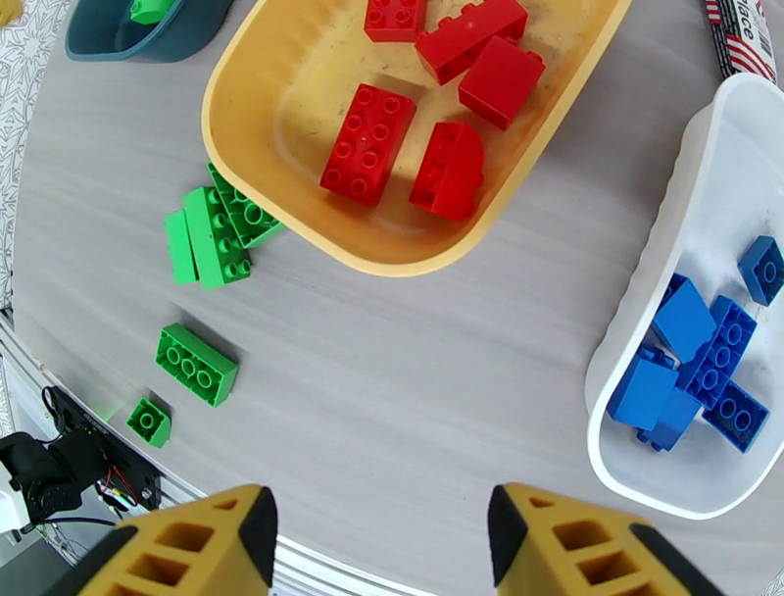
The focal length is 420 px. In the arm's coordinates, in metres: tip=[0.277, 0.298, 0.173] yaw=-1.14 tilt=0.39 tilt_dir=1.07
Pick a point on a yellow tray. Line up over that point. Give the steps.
Yellow tray: at (294, 59)
Where the gripper would land: (458, 341)
Gap right in the image ≈ -0.094 m
Gap up in the image ≈ 0.175 m
Image right, in the arm's axes = (cos(yaw), sin(yaw)) = (cos(-1.14), sin(-1.14)) = (0.418, -0.909)
Image up, in the arm's axes = (-sin(yaw), cos(yaw)) = (0.909, 0.418)
Move = gap right × image right + gap up × image up = -0.094 × (0.418, -0.909) + 0.175 × (0.909, 0.418) = (0.120, 0.159) m
Target = tip + move = (0.277, 0.298) + (0.120, 0.159) = (0.397, 0.457) m
Length of the move = √(0.120² + 0.159²) = 0.199 m
Lined up to begin with (within 0.02 m)? 0.199 ≥ 0.02, so no
